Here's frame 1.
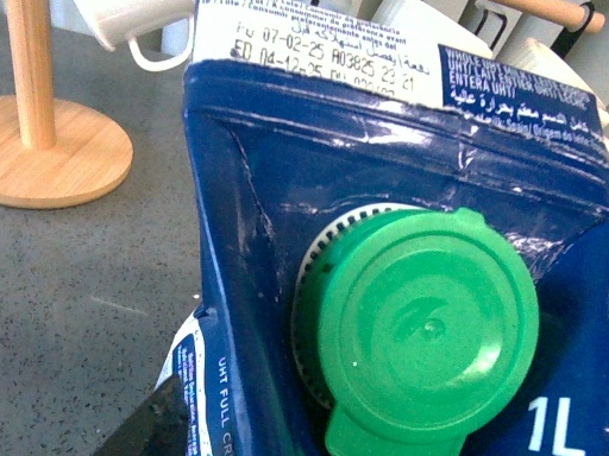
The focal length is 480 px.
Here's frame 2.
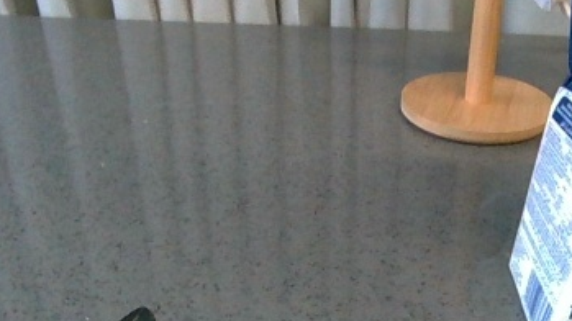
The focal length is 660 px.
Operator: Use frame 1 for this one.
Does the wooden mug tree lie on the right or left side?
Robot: left
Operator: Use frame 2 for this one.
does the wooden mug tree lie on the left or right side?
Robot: right
